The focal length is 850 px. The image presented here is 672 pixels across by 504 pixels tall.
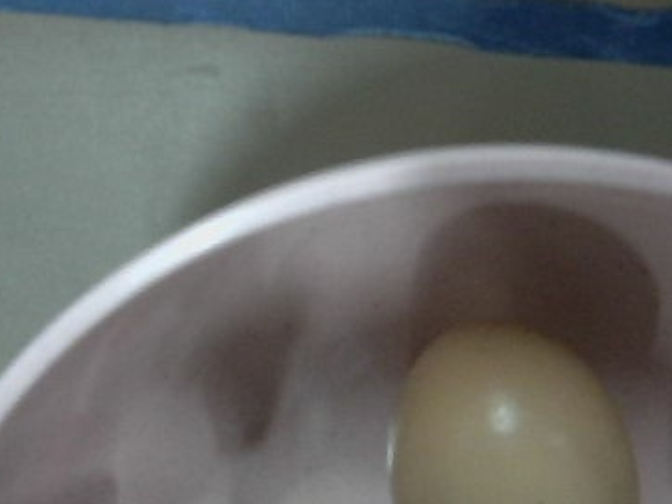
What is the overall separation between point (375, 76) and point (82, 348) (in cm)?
6.8

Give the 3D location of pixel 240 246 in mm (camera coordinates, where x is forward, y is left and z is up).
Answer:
(145, 16, 1)

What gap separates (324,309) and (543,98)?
0.180 feet

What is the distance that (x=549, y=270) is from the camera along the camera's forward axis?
152 millimetres

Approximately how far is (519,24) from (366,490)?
0.093 m

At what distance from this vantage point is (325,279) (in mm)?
152

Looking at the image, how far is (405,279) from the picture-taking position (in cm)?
15.4

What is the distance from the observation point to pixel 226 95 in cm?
15.4

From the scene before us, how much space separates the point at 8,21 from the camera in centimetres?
15.2

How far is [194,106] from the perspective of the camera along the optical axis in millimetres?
155

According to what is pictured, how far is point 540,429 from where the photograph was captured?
137mm

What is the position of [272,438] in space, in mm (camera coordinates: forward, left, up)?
(166, 12, -36)

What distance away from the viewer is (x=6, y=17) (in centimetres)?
15.2

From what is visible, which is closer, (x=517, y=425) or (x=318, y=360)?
(x=517, y=425)

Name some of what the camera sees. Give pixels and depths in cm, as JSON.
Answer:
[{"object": "egg", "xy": [514, 482], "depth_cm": 13.7}]

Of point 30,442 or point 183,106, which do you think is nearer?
point 30,442
